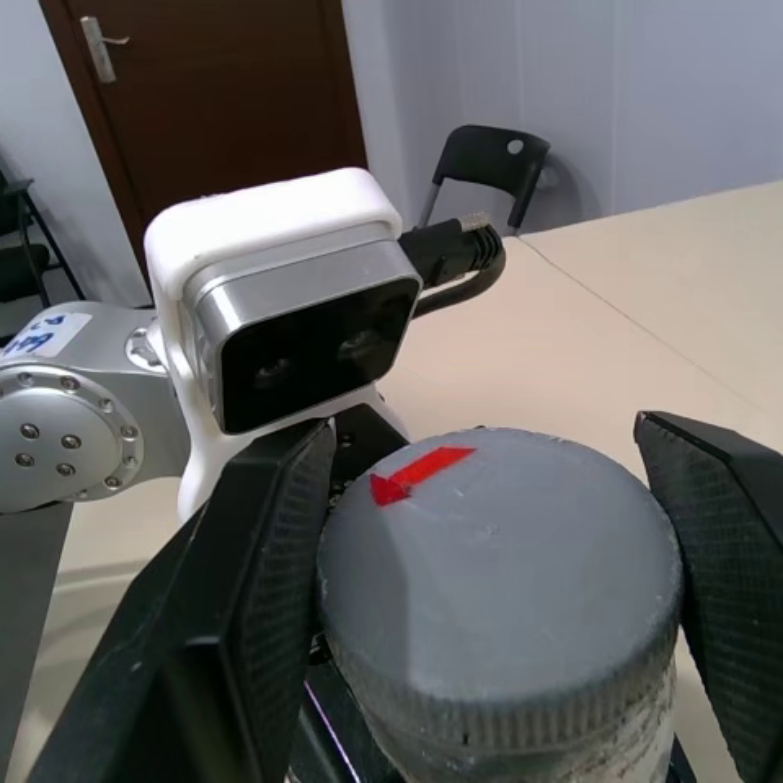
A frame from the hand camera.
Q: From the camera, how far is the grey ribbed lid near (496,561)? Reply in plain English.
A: 78 millimetres from the camera.
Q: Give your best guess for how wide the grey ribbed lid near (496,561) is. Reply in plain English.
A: It measures about 43 millimetres.
